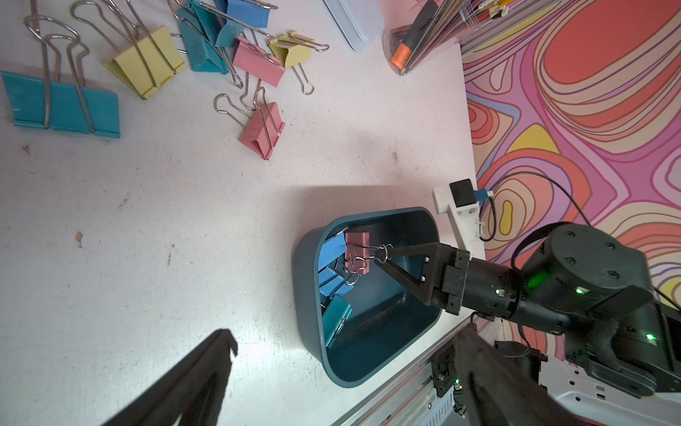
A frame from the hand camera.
Please determine how far apart the spot at (459, 349) and the spot at (264, 181) are. Measure in centimeters. Number only.
23.3
What is the true 3D distance from the spot at (80, 161) to the spot at (289, 378), in centimeters? Number only.
26.4
Can you tell how far the spot at (289, 378) is from the camera, in centimeters? Number only.
26.3
How far off is the spot at (139, 309) from whoever took this picture, in centimeters? Number only.
18.9
the camera and the spot at (80, 161) less than 10 cm apart? (yes/no)
no
Pick the nearer of the spot at (62, 138) and the spot at (459, 349).
spot at (459, 349)
